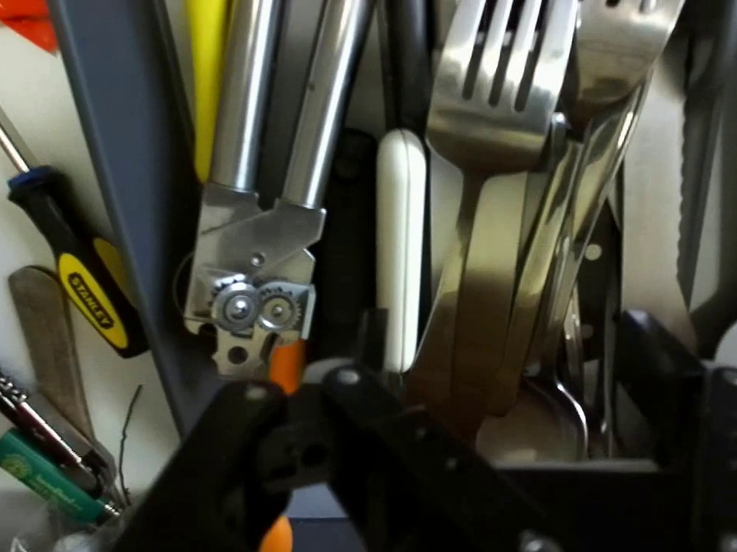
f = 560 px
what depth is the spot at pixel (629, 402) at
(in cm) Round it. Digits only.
26
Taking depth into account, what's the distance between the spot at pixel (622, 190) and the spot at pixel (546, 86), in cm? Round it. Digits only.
6
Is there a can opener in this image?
yes
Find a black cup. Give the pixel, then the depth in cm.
no black cup in this image
